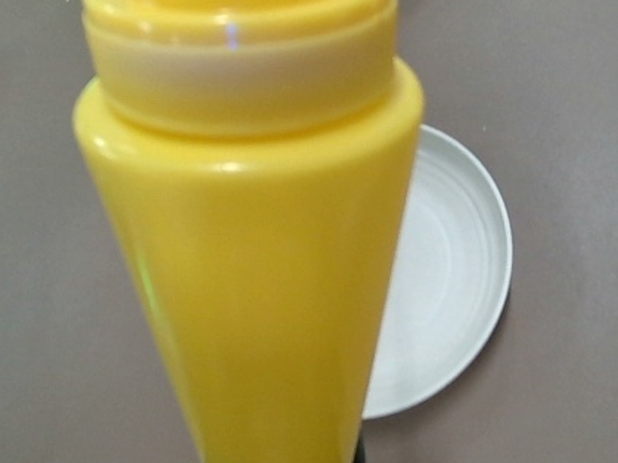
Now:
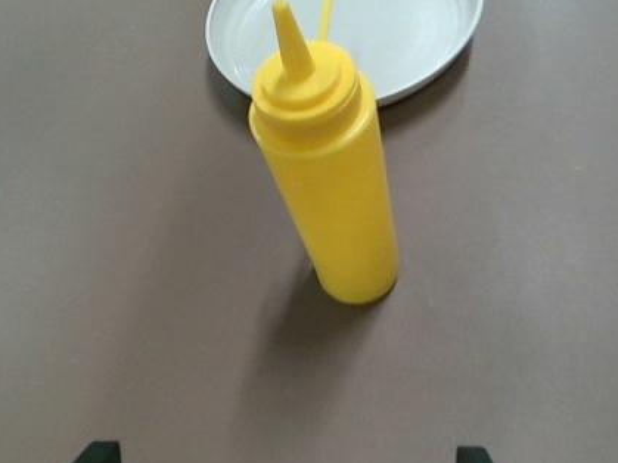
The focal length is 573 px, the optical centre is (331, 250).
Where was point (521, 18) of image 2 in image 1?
[553, 216]
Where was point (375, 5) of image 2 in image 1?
hidden
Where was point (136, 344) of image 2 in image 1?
out of view
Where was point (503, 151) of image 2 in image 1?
[573, 421]
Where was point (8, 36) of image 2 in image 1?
[30, 321]
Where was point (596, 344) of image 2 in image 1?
out of view
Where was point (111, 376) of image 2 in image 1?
out of view
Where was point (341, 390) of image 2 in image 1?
out of view
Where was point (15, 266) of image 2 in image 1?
out of view
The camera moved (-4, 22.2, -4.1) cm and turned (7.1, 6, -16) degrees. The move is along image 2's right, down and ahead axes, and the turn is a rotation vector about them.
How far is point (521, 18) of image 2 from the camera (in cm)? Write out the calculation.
In image 1: (553, 216)
Lens distortion: small
Without the rotation = (553, 216) rotated by (-7.1, -6, 16) degrees = (479, 339)
Shift in y = 339 - 18 = 321 px
Pixels from centre = 339 - 250 = 89 px
Depth = (focal length × move down - pixels from centre × move ahead) / shift = (573 × 22.2 - 89 × (-4.1)) / 321 = (12720.6 - (-364.9)) / 321 = 13085.5 / 321 = 40.8 cm
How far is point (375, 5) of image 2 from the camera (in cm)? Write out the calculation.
In image 1: hidden, so can't triangulate
Depth ≈ 42.3 cm
